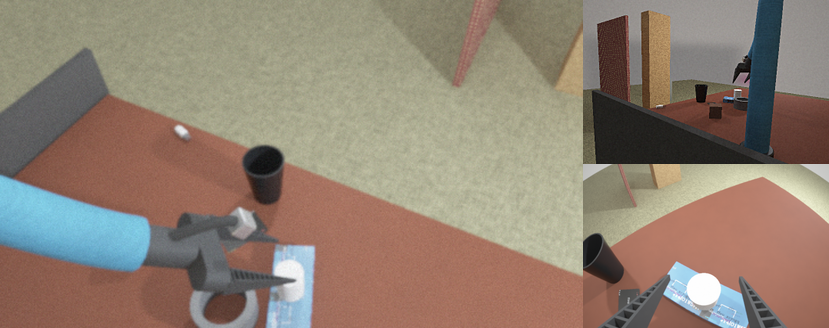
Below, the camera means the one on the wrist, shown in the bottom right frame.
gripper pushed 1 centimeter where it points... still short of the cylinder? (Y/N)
Y.
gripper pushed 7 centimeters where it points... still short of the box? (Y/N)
N.
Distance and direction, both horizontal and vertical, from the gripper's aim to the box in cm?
1.8 centimeters right, 9.4 centimeters down.
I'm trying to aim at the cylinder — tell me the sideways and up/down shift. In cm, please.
0.3 centimeters left, 3.4 centimeters down.
